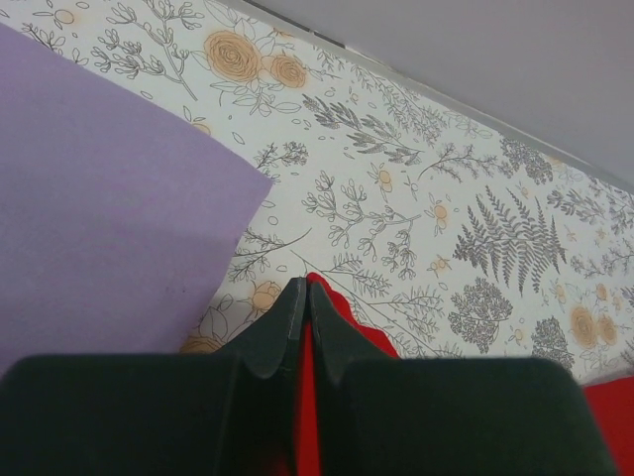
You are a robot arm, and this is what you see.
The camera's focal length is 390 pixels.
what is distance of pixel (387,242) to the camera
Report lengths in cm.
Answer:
Approximately 28.0 centimetres
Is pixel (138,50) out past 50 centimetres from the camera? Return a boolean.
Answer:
False
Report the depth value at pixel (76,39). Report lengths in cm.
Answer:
Approximately 21.5 centimetres
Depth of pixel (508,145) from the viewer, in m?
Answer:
Approximately 0.385 metres
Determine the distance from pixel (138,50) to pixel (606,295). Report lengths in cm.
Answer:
Approximately 47.5 centimetres
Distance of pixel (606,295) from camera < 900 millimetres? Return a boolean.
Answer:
True
